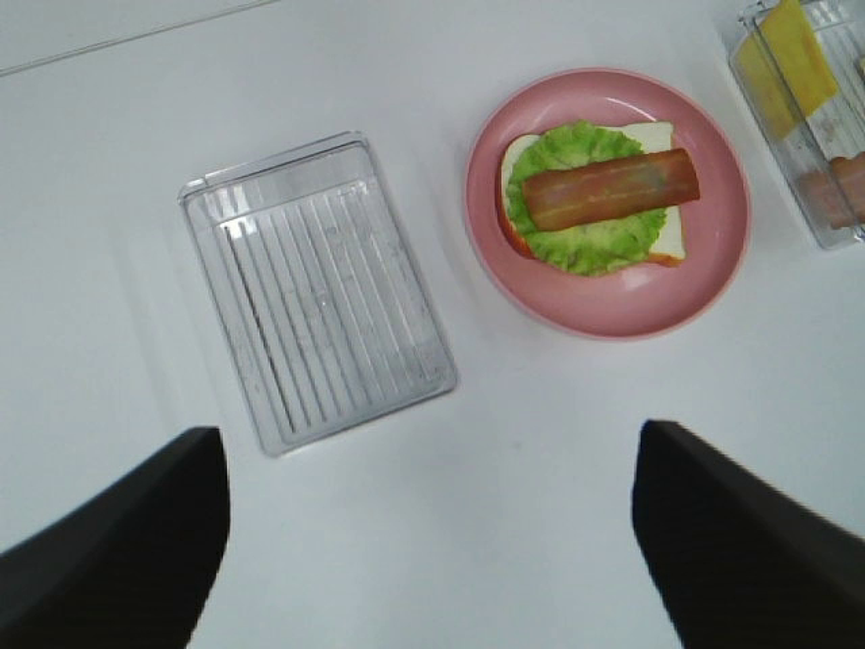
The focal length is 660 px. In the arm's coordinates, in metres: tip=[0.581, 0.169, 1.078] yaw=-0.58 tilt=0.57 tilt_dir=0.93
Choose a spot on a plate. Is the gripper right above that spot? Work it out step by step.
Plate: at (641, 300)
Spot straight below the gripper: (398, 442)
Gap right in the image ~ 0.174 m
Gap up in the image ~ 0.102 m
Image right, in the arm's axes = (cos(yaw), sin(yaw)) = (cos(-0.58), sin(-0.58)) = (0.836, -0.548)
Image up, in the arm's axes = (-sin(yaw), cos(yaw)) = (0.548, 0.836)
Move = gap right * image right + gap up * image up = 0.174 * (0.836, -0.548) + 0.102 * (0.548, 0.836) = (0.201, -0.010) m
Target = tip + move = (0.581, 0.169) + (0.201, -0.010) = (0.782, 0.159) m
Distance to move = sqrt(0.201**2 + (-0.010)**2) = 0.201 m
Lined up (within 0.02 m)? 0.201 >= 0.02, so no
